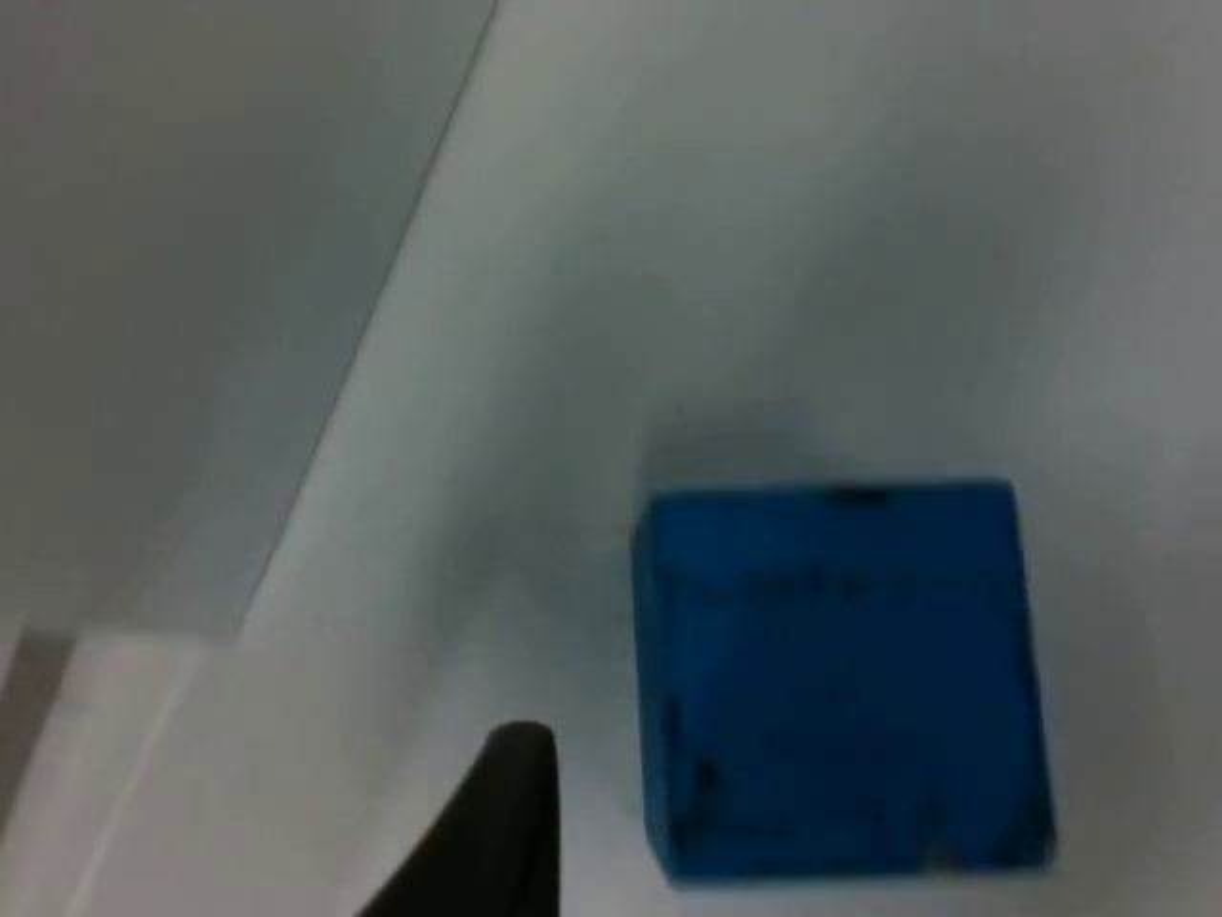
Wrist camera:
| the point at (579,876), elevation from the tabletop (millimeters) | 0 |
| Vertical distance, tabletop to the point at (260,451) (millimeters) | 24 |
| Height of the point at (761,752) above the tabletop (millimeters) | 49 |
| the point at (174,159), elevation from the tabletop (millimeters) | 82 |
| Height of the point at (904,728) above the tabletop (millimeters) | 49 |
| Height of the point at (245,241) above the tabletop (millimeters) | 59 |
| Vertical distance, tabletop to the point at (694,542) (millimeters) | 48 |
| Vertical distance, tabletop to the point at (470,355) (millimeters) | 0 |
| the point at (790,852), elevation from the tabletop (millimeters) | 49 |
